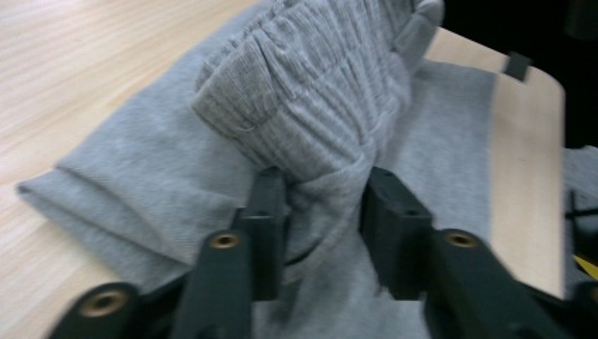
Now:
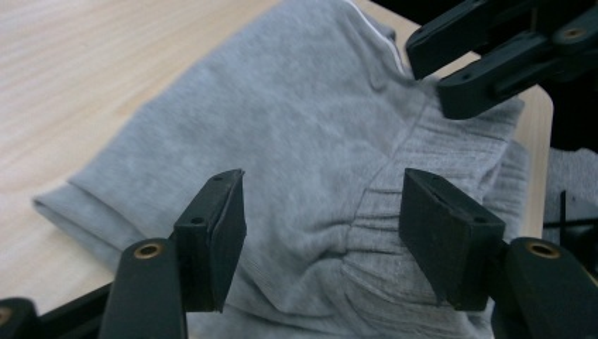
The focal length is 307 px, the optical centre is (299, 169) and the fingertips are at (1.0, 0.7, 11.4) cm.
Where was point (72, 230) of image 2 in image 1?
[60, 219]
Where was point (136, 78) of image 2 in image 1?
[129, 72]
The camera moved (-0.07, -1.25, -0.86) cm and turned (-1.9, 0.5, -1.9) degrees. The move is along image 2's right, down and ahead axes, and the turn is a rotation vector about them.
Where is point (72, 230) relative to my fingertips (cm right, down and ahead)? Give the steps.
In image 1: (60, 219)
Lens distortion: small
Without the rotation = (60, 219) rotated by (1.9, -0.5, 1.9) degrees = (55, 201)
Shift in y = 201 - 230 = -29 px
Pixels from centre = 201 - 169 = 32 px
Depth = (focal length * move down - pixels from centre * move ahead) / shift = (307 * (-1.25) - 32 * (-0.86)) / (-29) = (-383.75 - (-27.52)) / (-29) = -356.23 / (-29) = 12.3 cm
Right of the camera = (x - centre x) * depth / focal length = (72 - 299) * 12.3 / 307 = -9.1 cm
Down from the camera = (y - centre y) * depth / focal length = (230 - 169) * 12.3 / 307 = 2.4 cm
Offset = (right, down, depth) - fingertips = (-9.1, 2.4, 12.3) - (1.0, 0.7, 11.4) = (-10.1, 1.7, 0.9) cm
Is that point where the fingertips would close? no
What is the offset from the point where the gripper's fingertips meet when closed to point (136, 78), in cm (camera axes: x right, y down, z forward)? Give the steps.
In image 1: (129, 72)
Lens distortion: small
Without the rotation = (129, 72) rotated by (1.9, -0.5, 1.9) degrees = (127, 54)
Shift in y = 54 - 78 = -24 px
Pixels from centre = 54 - 169 = -115 px
Depth = (focal length * move down - pixels from centre * move ahead) / shift = (307 * (-1.25) - (-115) * (-0.86)) / (-24) = (-383.75 - 98.9) / (-24) = -482.65 / (-24) = 20.1 cm
Right of the camera = (x - centre x) * depth / focal length = (136 - 299) * 20.1 / 307 = -10.7 cm
Down from the camera = (y - centre y) * depth / focal length = (78 - 169) * 20.1 / 307 = -6.0 cm
Offset = (right, down, depth) - fingertips = (-10.7, -6.0, 20.1) - (1.0, 0.7, 11.4) = (-11.7, -6.7, 8.7) cm
Is that point where the fingertips would close? no
